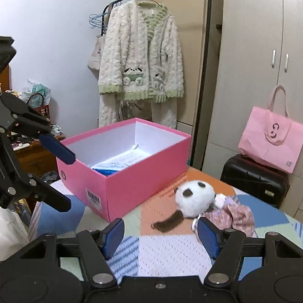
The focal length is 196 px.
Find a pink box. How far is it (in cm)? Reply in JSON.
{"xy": [121, 180], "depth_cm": 33.8}
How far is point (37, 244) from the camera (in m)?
0.076
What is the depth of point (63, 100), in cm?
134.4
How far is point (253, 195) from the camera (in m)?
0.881
